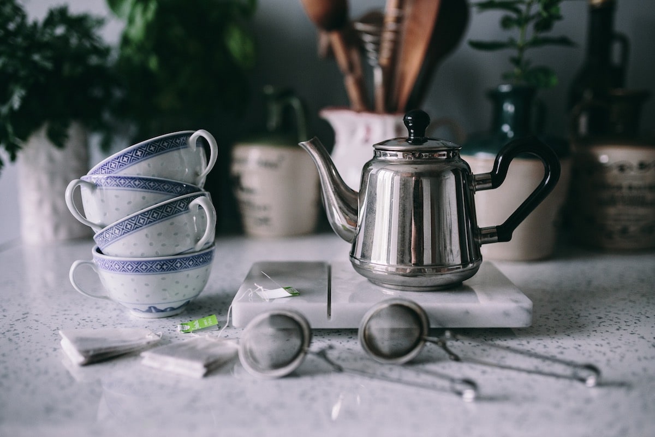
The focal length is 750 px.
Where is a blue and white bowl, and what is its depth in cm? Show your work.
Position in the image: (147, 281)
Edge pixels: (71, 281), (207, 279)
Span in pixels = √((207 - 71)² + (281 - 279)²) = 136 px
Physical span ≈ 11.6 cm
Distance = focal length · physical span / span in pixels = 750 · 11.6 / 136 = 64.0 cm
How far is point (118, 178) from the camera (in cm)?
61.8
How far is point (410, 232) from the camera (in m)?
0.625
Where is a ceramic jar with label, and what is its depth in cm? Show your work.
Position in the image: (277, 173)
Edge pixels: (275, 236), (277, 88)
Span in pixels = √((277 - 275)² + (236 - 88)²) = 148 px
Physical span ≈ 19.2 cm
Distance = focal length · physical span / span in pixels = 750 · 19.2 / 148 = 97.3 cm
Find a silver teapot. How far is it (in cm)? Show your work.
Position in the image: (421, 207)
Edge pixels: (331, 221), (557, 182)
Span in pixels = √((557 - 331)² + (221 - 182)²) = 229 px
Physical span ≈ 19.5 cm
Distance = focal length · physical span / span in pixels = 750 · 19.5 / 229 = 63.9 cm
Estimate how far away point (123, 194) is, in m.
0.620
